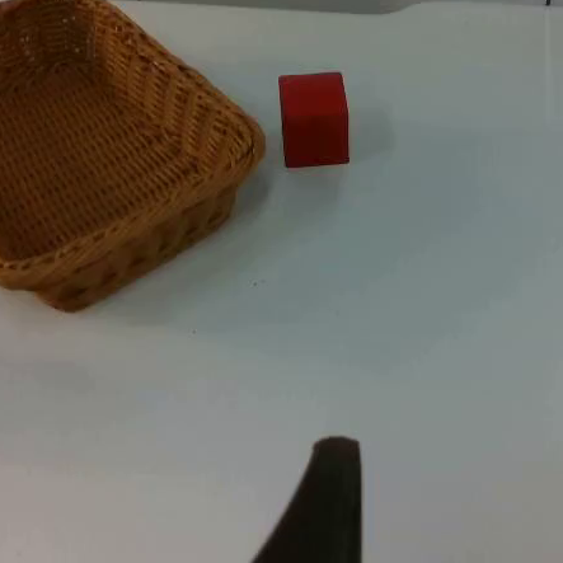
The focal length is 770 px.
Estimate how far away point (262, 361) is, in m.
0.47
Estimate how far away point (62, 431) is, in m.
0.44
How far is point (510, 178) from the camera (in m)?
0.57
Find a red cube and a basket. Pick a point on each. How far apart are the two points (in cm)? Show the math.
Red cube: pixel (312, 98), depth ≈ 55.9 cm
Basket: pixel (89, 155), depth ≈ 58.3 cm
Difference across the image ≈ 17.1 cm
Depth difference = 58.3 - 55.9 = 2.4 cm
Distance = √(difference across the image² + depth difference²) = √(17.1² + 2.4²) = 17.3 cm
